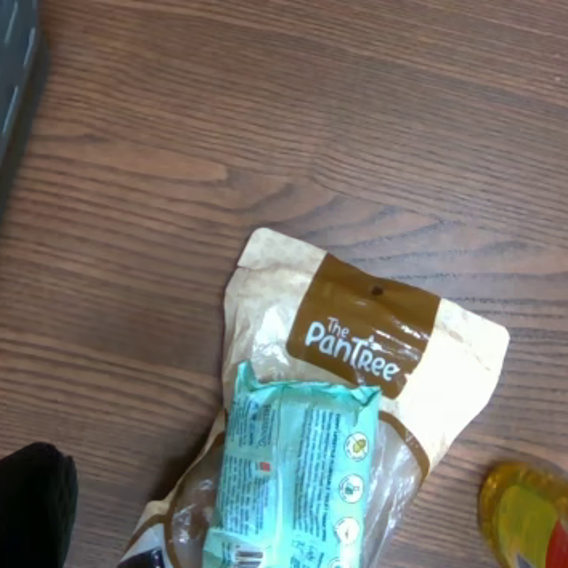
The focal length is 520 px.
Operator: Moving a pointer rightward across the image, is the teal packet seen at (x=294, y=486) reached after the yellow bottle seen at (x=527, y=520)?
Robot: No
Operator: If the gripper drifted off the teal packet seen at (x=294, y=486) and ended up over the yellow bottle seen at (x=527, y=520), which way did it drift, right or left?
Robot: Right
